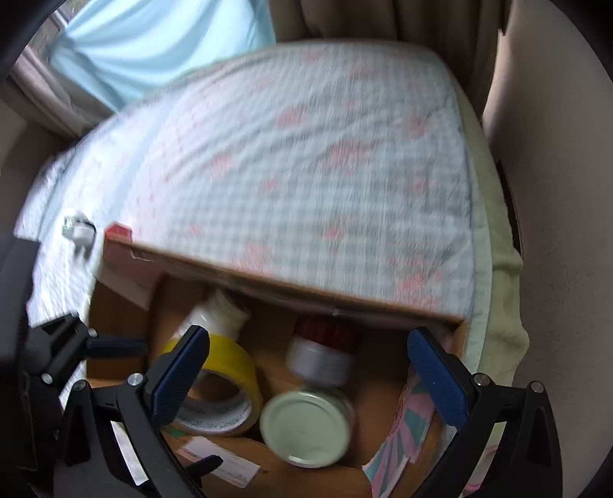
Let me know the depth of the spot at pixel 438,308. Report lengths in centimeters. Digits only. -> 18
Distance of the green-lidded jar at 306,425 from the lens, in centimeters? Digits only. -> 14
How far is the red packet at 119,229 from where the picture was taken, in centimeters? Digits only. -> 29
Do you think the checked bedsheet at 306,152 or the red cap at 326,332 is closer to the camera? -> red cap
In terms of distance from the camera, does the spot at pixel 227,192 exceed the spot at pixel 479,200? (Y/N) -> Y
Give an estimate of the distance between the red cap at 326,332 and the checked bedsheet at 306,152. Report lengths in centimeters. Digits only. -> 21
